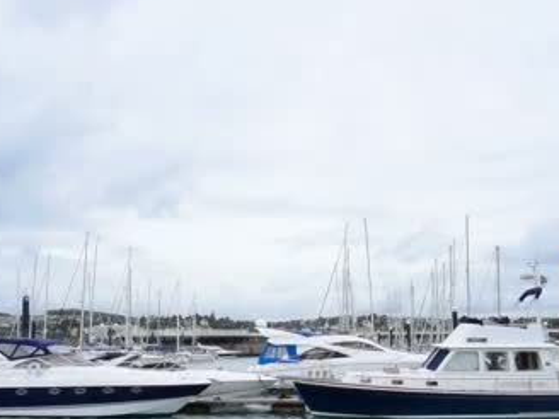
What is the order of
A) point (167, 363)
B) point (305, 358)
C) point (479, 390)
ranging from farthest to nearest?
point (167, 363) → point (305, 358) → point (479, 390)

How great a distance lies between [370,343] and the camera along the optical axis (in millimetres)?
36328

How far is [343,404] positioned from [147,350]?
55493 millimetres

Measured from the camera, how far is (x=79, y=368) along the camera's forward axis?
2492 cm

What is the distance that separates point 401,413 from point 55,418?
35.9ft

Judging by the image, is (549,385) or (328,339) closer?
(549,385)

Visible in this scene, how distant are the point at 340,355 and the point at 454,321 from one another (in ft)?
73.9

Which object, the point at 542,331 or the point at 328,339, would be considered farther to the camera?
the point at 328,339

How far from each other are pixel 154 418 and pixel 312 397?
5.14 m

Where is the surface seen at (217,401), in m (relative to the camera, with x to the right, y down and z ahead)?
(-2.18, 6.73, 27.16)

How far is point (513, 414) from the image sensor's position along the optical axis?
24.3m

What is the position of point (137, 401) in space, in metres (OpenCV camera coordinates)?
(-4.51, 6.08, 24.37)

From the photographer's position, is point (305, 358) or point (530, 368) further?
point (305, 358)

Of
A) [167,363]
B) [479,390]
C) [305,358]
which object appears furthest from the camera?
[167,363]

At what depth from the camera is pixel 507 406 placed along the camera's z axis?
79.5 ft

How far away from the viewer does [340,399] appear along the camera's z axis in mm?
24524

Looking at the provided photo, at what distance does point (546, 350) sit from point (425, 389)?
13.5 feet

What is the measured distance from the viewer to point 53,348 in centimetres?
2581

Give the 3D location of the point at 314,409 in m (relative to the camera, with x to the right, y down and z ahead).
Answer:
(1.12, 6.45, 25.15)

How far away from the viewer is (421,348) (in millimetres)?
60076

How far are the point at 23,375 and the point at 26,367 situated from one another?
0.35 m

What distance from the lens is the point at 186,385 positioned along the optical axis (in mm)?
24603

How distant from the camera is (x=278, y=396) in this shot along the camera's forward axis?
31.1 meters
